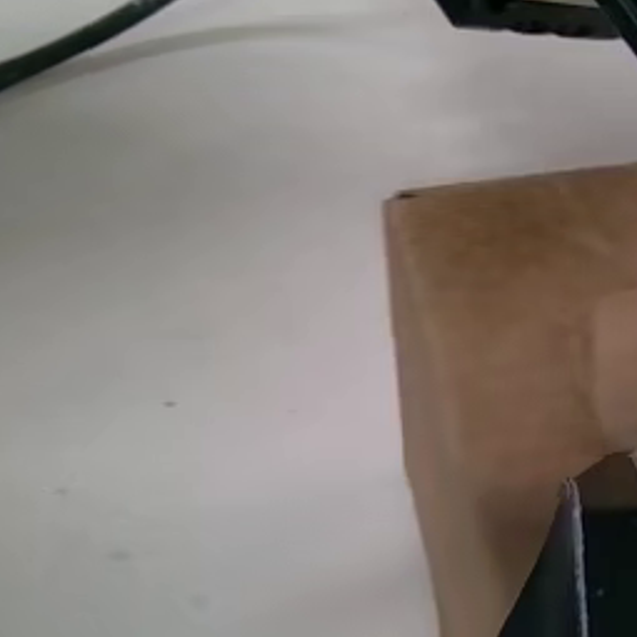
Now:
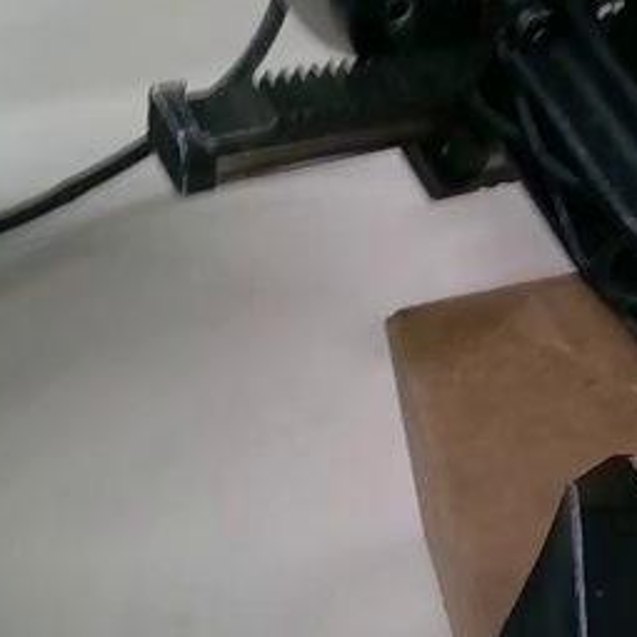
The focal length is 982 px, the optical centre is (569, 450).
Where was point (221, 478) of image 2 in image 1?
[175, 398]
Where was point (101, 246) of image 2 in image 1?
[44, 135]
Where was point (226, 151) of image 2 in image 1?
moved
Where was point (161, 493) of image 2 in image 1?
[105, 413]
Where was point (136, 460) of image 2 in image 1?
[77, 375]
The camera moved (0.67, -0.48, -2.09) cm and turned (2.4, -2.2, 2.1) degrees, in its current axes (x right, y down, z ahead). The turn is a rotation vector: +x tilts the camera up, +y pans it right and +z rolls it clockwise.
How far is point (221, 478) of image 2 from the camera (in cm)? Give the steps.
Match in image 1: (175, 398)
Lens distortion: small
Corrected for the turn = (175, 398) rotated by (-2.4, 2.2, -2.1) degrees = (218, 453)
Disparity in y = 453 − 478 = -25 px
Pixels from centre = 453 − 450 = 3 px
Depth = (focal length × move down − pixels from centre × move ahead) ÷ disparity = (982 × (-0.48) − 3 × (-2.09)) ÷ (-25) = (-471.36 − (-6.27)) ÷ (-25) = -465.09 ÷ (-25) = 18.6 cm
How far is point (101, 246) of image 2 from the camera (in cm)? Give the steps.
Match in image 1: (44, 135)
Lens distortion: too large to triangulate
Estimated depth ≈ 22.9 cm
